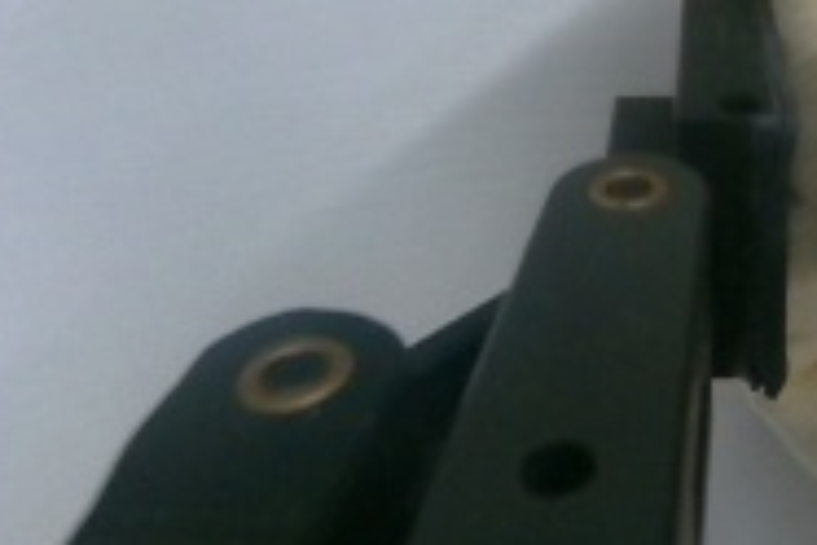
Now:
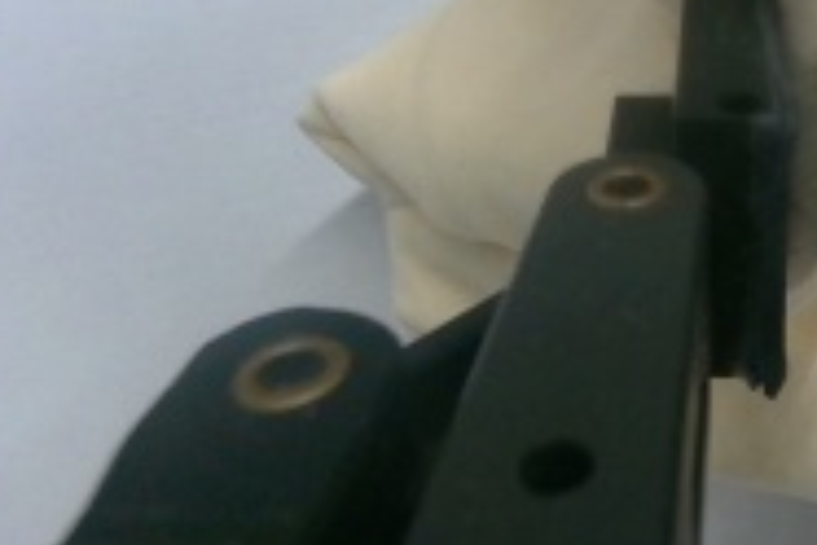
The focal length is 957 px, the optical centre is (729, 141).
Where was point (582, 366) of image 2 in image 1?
on the gripper
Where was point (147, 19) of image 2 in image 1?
[259, 82]
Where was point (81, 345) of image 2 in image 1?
hidden
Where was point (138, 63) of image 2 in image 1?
[250, 135]
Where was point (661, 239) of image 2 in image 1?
on the gripper
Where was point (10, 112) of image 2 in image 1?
[110, 188]
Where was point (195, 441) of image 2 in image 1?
on the gripper
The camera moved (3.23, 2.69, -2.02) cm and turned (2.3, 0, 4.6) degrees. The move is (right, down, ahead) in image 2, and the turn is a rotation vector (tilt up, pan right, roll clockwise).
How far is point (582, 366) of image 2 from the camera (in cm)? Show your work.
In image 1: it moves with the camera, so can't triangulate
Estimated depth ~ 5.9 cm
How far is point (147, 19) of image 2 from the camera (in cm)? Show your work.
In image 1: (259, 82)
Lens distortion: small
Corrected for the turn = (259, 82) rotated by (-2.3, 0, -4.6) degrees = (258, 158)
Shift in y = 158 - 19 = 139 px
Pixels from centre = 158 - 141 = 17 px
Depth = (focal length * move down - pixels from centre * move ahead) / shift = (957 * 2.69 - 17 * (-2.02)) / 139 = (2574.33 - (-34.34)) / 139 = 2608.67 / 139 = 18.8 cm
